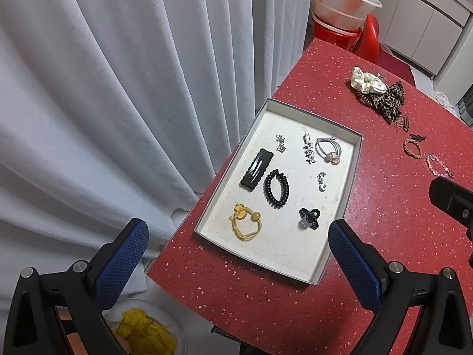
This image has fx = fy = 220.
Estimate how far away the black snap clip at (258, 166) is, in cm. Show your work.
Actual size ≈ 8.3 cm
Endpoints: (245, 189), (268, 150)
Size in the image = √((268 − 245)² + (189 − 150)²) = 45 px
Distance = focal length × actual size / size in the image = 220 × 8.3 / 45 = 40.6 cm
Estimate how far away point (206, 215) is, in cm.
34.1
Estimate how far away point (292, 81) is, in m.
0.491
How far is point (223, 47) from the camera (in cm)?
48.1
